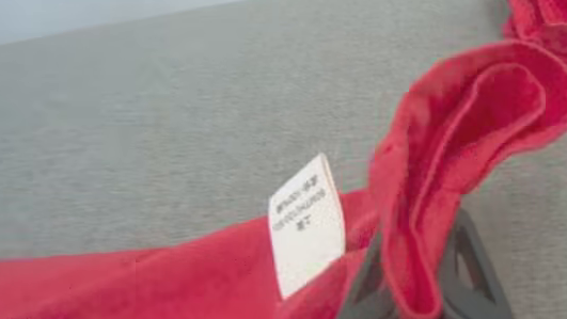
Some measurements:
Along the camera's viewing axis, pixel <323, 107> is 10.5 inches out.
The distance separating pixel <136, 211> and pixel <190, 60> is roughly 5.1 inches.
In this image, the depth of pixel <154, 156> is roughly 10.8 inches.
